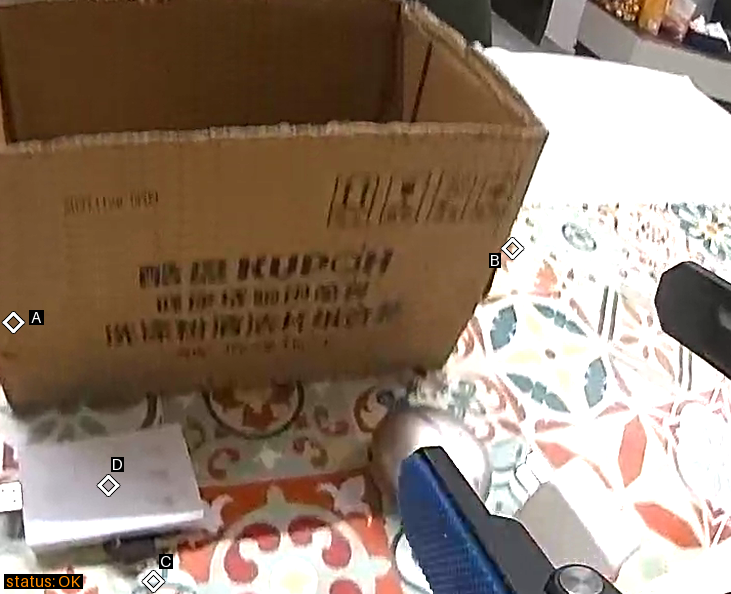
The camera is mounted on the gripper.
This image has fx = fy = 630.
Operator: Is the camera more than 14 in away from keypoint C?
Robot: nope
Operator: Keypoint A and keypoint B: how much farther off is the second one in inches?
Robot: ~8.6 in
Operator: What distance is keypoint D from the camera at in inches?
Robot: ~9.2 in
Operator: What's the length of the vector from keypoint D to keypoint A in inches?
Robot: ~3.1 in
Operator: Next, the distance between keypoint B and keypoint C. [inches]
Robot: ~12.7 in
